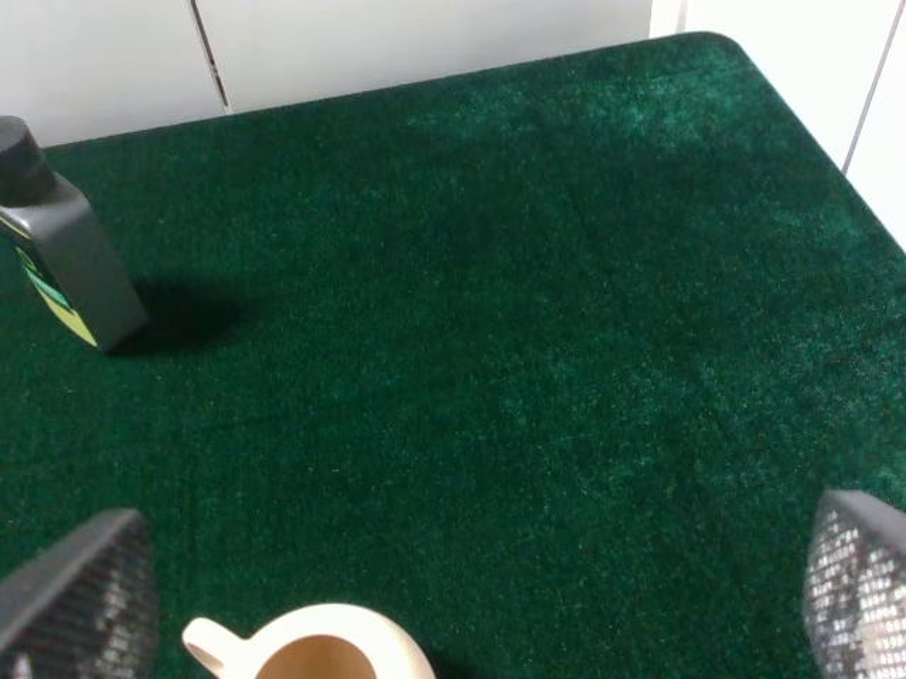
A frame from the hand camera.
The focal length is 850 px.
Give the fingertip-relative position of the cream teapot at [313, 652], gripper frame. In millimetres, please. Roughly is fine. Positive means right and up and forward.
Answer:
(-56, -162, +162)
